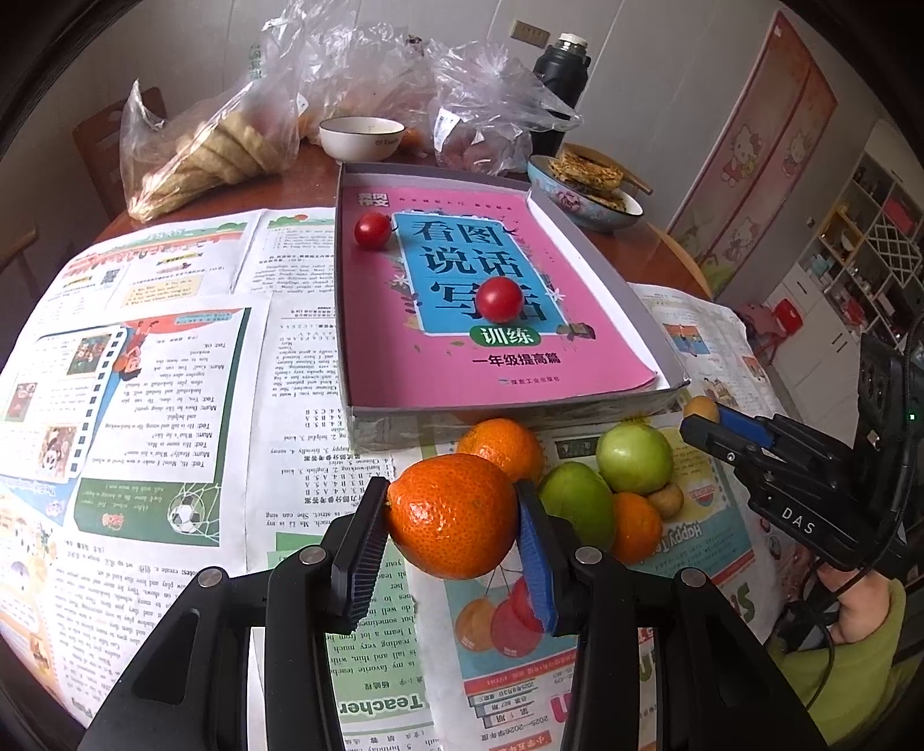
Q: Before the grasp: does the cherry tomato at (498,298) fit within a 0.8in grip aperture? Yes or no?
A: No
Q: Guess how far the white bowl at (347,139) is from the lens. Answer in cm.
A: 33.0cm
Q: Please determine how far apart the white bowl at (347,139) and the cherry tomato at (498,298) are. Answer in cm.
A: 30.8cm
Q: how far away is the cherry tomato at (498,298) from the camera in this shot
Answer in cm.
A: 22.0cm
